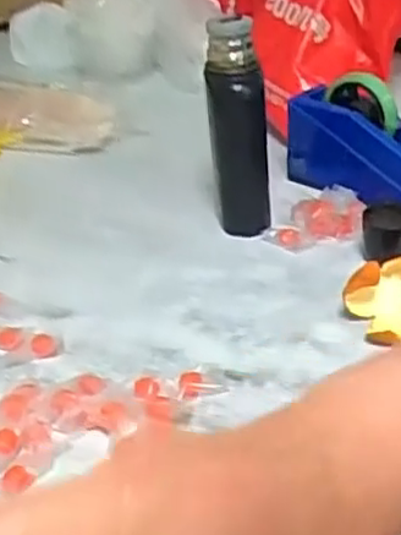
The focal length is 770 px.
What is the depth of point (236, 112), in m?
0.74
